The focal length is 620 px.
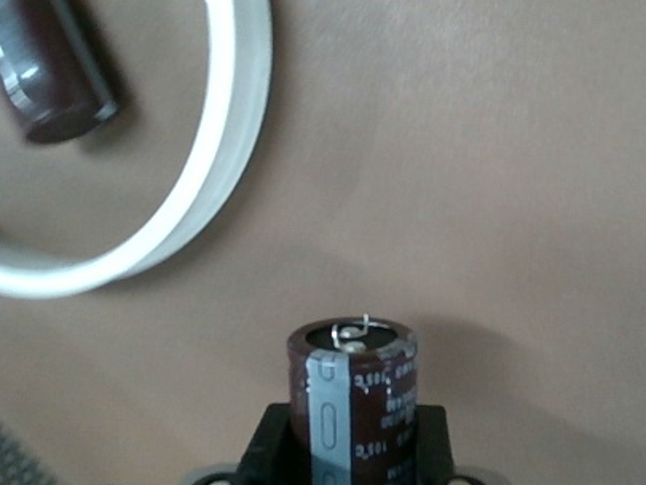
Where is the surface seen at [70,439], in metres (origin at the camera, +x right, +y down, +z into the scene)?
(-0.097, 0.076, 0.253)

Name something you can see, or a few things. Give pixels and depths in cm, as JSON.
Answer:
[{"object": "capacitor", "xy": [353, 418], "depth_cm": 13.6}]

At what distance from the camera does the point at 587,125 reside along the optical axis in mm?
165

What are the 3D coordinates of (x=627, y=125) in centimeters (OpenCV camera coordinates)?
(8.4, -3.2, 16.1)

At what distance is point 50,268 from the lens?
22.0 centimetres

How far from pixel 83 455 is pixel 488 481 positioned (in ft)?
0.583

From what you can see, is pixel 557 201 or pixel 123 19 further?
pixel 123 19

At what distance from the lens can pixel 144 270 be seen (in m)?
0.226

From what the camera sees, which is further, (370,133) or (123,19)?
(123,19)

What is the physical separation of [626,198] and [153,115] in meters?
0.153

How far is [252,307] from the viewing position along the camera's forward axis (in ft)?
0.698

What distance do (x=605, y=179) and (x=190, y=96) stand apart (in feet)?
0.437

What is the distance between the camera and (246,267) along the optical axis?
211mm

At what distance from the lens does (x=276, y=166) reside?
0.201 metres

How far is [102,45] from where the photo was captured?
218 millimetres

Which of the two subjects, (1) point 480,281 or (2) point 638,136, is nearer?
(2) point 638,136

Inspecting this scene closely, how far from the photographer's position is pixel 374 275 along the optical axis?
0.195 metres

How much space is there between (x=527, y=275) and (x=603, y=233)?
2.5 centimetres
